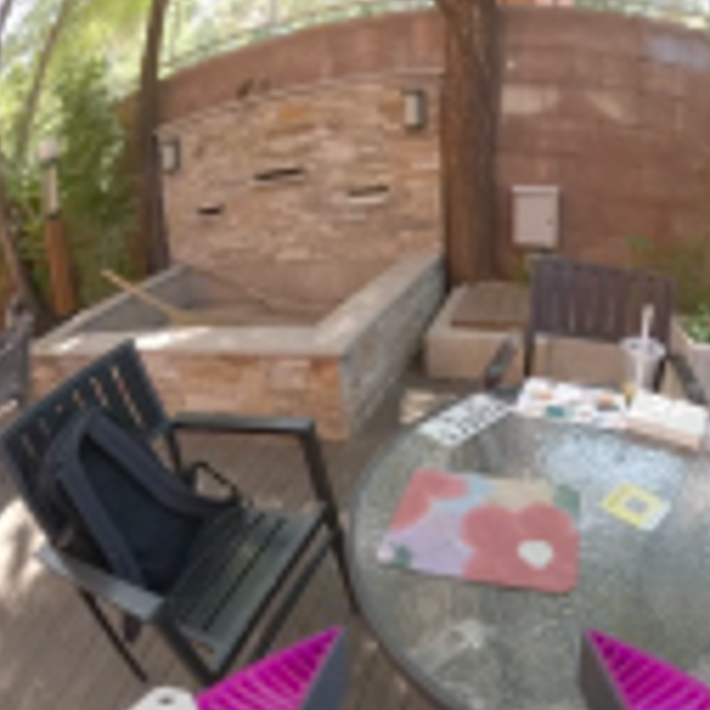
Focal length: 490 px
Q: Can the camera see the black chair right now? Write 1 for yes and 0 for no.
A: 1
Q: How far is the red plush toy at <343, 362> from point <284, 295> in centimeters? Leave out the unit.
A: No red plush toy in view.
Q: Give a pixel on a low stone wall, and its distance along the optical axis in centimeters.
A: <284, 335>, 225 cm
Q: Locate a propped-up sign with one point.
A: Propped-up sign not found.
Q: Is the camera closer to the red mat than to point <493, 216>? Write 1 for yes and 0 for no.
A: 1
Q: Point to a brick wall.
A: <622, 138>
